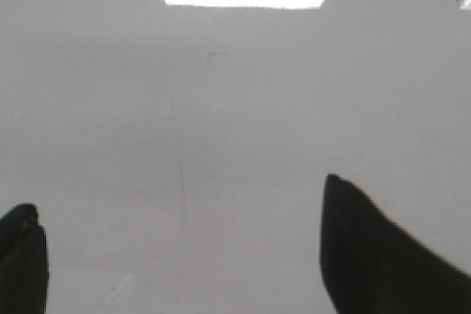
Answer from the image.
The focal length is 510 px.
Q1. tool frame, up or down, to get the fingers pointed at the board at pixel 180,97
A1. down

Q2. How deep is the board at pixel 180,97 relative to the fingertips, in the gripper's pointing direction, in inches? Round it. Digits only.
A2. 9

